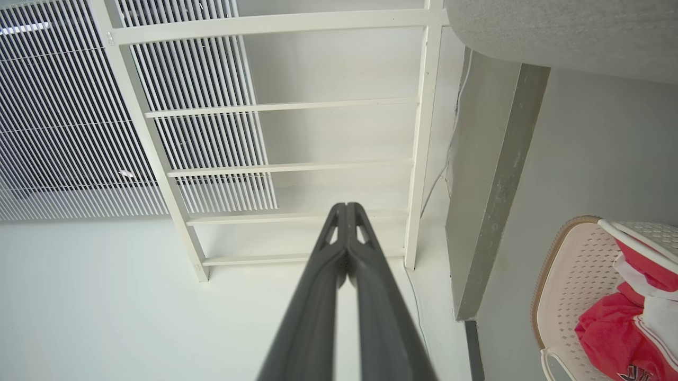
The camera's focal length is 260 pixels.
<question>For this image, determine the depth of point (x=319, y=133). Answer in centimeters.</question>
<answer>The picture puts point (x=319, y=133) at a depth of 104.8 centimeters.</answer>
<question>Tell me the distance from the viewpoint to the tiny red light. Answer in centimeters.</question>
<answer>I can't answer that: there isn't a tiny red light in the photo.</answer>
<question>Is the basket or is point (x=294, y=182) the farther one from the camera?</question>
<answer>Checking the basket against point (x=294, y=182), the farther from the camera turns out to be point (x=294, y=182).</answer>
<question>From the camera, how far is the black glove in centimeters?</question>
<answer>No black glove in view, so I can't say.</answer>
